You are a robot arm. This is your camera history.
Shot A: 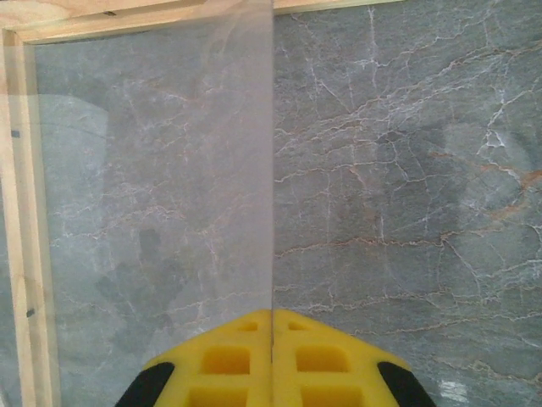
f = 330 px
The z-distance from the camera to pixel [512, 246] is 5.3 inches.
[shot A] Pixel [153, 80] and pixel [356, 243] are 5.5 inches apart.
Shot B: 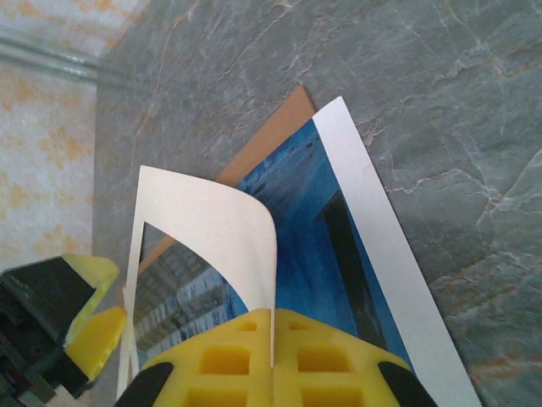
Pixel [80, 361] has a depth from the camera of 11.3 inches.
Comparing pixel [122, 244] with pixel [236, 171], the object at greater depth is pixel [122, 244].
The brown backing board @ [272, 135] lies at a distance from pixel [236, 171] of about 1.4 inches.
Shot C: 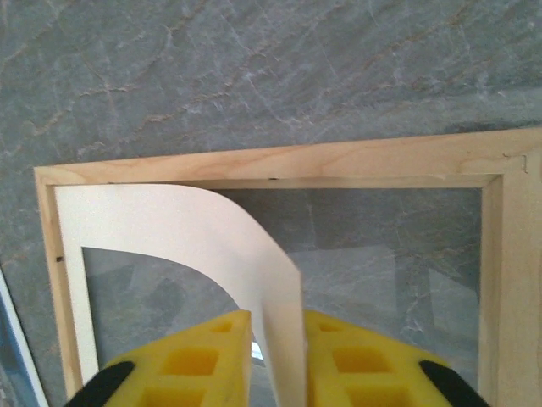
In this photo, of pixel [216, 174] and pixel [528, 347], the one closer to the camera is pixel [528, 347].
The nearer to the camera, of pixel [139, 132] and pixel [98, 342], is pixel [139, 132].
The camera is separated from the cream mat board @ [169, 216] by 7.9 inches.
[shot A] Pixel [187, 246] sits 7.5 inches from the camera.
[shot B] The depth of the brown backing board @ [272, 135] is 7.0 inches.
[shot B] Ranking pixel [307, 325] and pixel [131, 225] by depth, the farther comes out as pixel [131, 225].
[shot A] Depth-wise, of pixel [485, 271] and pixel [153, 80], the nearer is pixel [485, 271].
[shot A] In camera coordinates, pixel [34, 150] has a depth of 8.7 inches.
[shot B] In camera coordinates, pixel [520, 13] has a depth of 3.9 inches.
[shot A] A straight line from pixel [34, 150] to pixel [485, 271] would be 10.7 inches long.
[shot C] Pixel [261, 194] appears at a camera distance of 7.2 inches.
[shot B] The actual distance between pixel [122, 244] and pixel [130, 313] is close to 2.9 inches.
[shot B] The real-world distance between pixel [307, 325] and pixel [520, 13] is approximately 4.4 inches.
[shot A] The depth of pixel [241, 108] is 6.6 inches.
